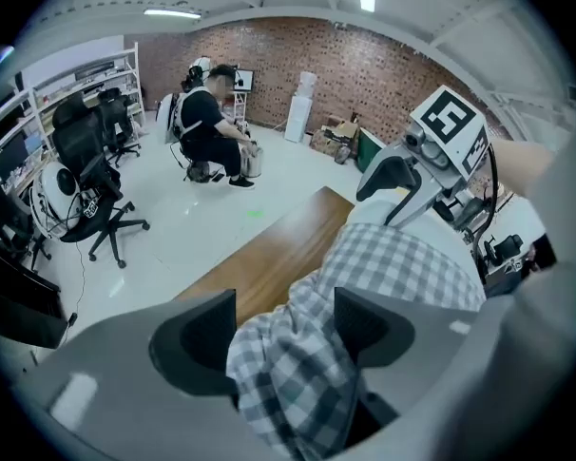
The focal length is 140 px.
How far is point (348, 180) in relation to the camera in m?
1.94

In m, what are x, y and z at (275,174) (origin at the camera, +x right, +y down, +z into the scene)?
(-0.153, -0.660, 1.619)

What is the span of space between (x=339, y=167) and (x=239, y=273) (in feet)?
7.61

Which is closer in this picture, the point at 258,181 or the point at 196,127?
the point at 196,127

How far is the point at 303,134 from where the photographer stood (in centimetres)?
222.3

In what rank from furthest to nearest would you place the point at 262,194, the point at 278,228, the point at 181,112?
the point at 262,194
the point at 181,112
the point at 278,228

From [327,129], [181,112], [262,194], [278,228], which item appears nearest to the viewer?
[278,228]

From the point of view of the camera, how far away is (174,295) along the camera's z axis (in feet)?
2.42

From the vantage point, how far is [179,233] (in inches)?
38.10

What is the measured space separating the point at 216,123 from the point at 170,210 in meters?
0.82

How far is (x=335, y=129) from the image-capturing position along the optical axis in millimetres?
1935

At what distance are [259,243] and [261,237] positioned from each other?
0.02 metres

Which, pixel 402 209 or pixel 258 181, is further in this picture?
pixel 258 181

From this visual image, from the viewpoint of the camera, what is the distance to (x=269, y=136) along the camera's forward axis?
2.24m

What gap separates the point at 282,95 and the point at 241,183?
2081 millimetres

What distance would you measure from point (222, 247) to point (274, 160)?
1.37 m

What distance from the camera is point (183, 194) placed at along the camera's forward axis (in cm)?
117.5

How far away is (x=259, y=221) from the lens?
120.2 cm

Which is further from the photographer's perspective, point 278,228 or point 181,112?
point 181,112

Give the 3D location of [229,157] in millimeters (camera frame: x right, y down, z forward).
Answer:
(-494, -607, 1073)

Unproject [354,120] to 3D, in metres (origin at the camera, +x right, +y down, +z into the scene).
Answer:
(1.109, -1.829, 1.892)

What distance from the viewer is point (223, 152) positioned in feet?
3.39

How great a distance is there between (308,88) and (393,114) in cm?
147.3
